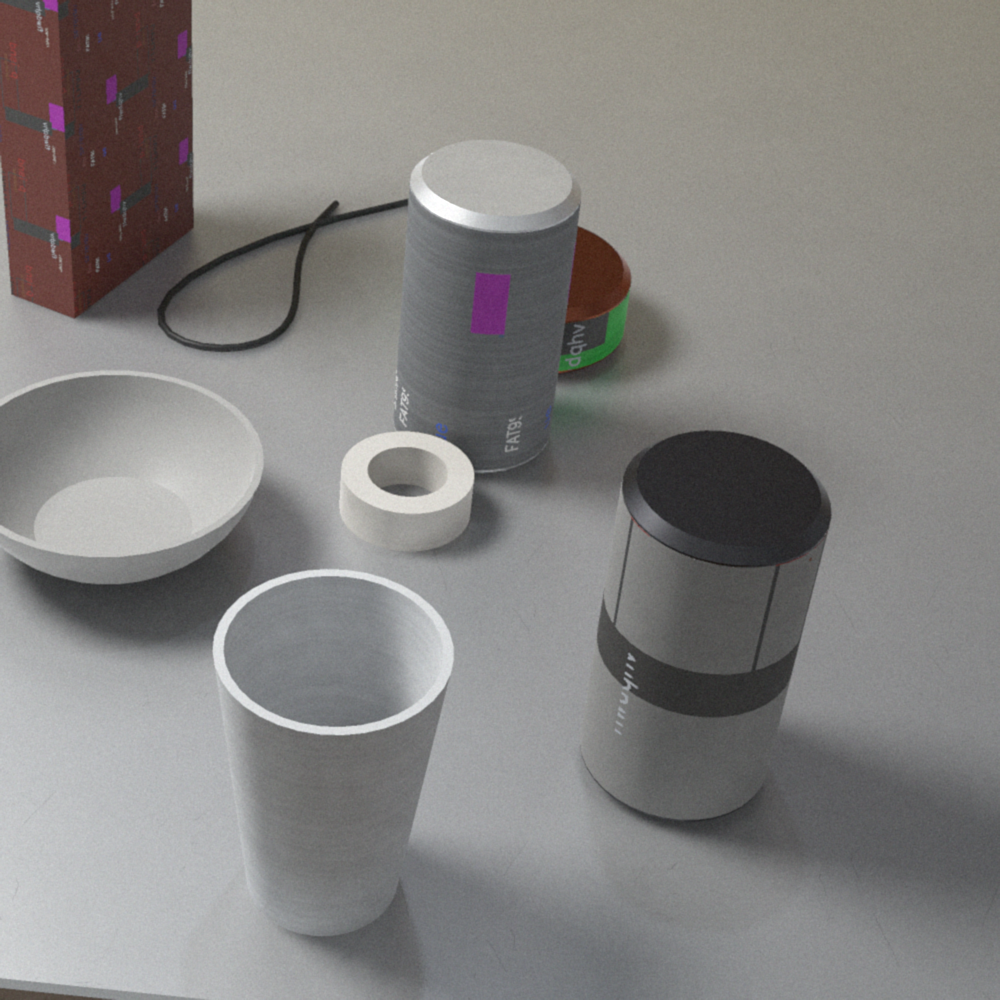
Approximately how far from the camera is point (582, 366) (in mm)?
855

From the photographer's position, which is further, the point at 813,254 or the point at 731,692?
the point at 813,254

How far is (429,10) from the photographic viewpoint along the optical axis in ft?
3.725

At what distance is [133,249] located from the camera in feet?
2.888

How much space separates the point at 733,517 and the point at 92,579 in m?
0.242

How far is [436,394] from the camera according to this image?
2.533ft

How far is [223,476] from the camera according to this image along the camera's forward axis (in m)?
0.754

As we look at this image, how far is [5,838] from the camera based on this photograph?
0.626 meters

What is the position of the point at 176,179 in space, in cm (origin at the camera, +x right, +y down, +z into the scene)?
(-14.9, -14.7, 89.3)

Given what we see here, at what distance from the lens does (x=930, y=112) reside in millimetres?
1091

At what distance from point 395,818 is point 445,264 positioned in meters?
0.242

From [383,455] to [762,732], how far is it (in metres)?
0.211

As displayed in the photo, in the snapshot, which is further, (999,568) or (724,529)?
(999,568)

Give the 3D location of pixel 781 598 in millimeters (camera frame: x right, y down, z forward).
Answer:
(86, 30, 596)

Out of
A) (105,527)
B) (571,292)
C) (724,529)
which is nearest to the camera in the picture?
(724,529)

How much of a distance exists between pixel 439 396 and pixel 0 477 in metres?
0.172

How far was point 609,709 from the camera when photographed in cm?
64.1
